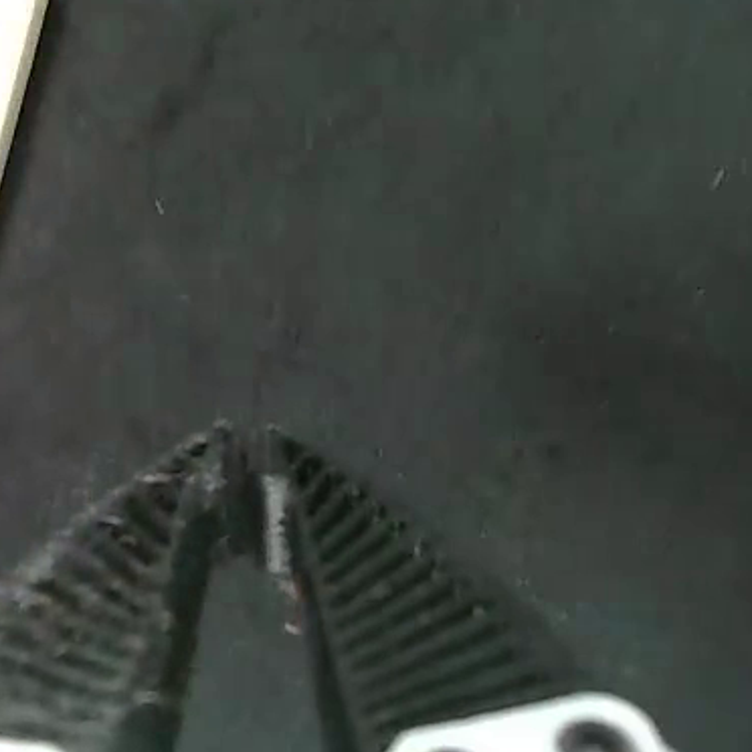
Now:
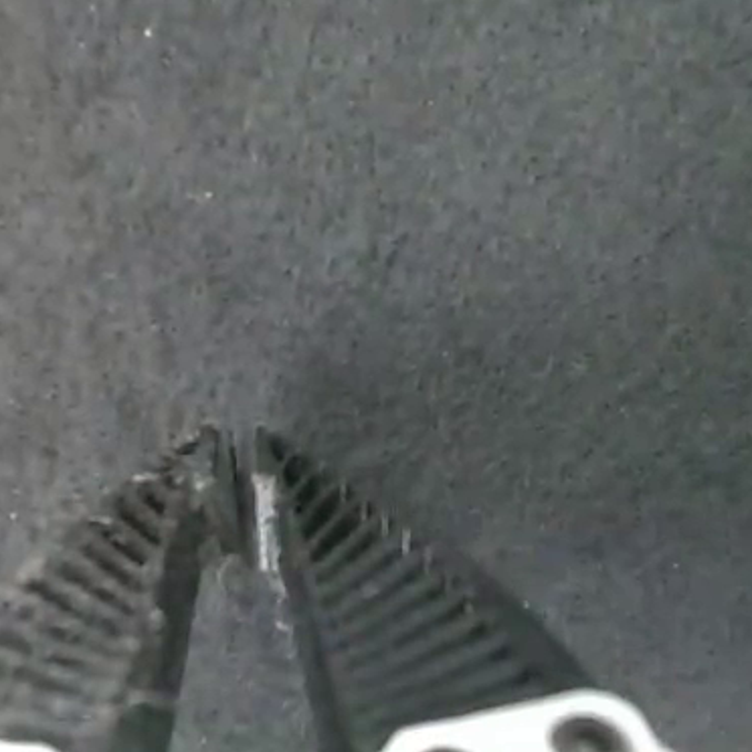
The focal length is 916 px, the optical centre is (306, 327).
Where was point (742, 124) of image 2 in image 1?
[481, 247]
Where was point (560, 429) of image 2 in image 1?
[389, 428]
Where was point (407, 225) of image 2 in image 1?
[293, 303]
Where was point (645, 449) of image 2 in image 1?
[441, 440]
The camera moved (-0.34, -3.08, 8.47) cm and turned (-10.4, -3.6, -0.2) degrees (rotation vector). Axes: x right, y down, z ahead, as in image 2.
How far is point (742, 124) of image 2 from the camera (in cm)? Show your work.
Same point in image 1: (481, 247)
Lens distortion: small
Corrected for the turn = (481, 247) rotated by (10.4, 3.6, 0.2) degrees = (549, 73)
Disparity in x = 549 − 742 = -193 px
Pixels from centre = 549 − 306 = 243 px
Depth = (focal length × move right − pixels from centre × move ahead) / disparity = (916 × (-0.34) − 243 × 8.47) / (-193) = (-311.44 − 2058.21) / (-193) = -2369.65 / (-193) = 12.3 cm
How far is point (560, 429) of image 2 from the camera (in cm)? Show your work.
Same point in image 1: (389, 428)
Lens distortion: small
Corrected for the turn = (389, 428) rotated by (10.4, 3.6, 0.2) degrees = (447, 262)
Disparity in y = 262 − 429 = -167 px
Pixels from centre = 262 − 327 = -65 px
Depth = (focal length × move down − pixels from centre × move ahead) / disparity = (916 × (-3.08) − (-65) × 8.47) / (-167) = (-2821.28 − (-550.55)) / (-167) = -2270.73 / (-167) = 13.6 cm
